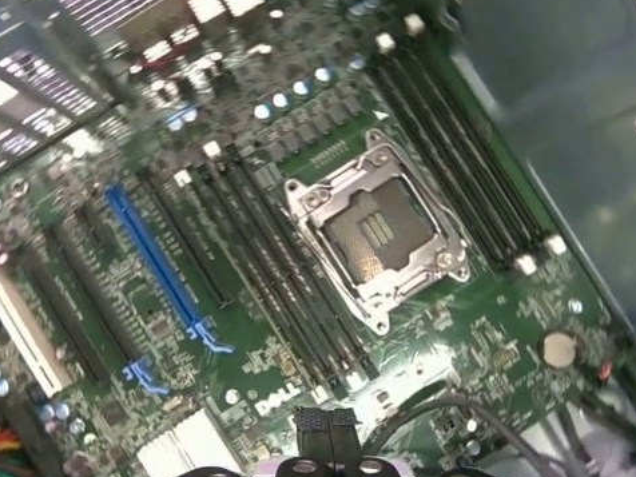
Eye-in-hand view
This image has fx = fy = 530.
the surface at (448,425) depth estimate (m):
0.296
the surface at (124,79) z distance from camera (m):
0.298
the surface at (161,432) depth from viewpoint (m):
0.295
sensor-to-surface at (418,72) distance (m):
0.307
depth to the surface at (361,346) (m):
0.299
the surface at (10,233) depth (from camera) (m):
0.294
depth reading for the surface at (281,12) (m):
0.305
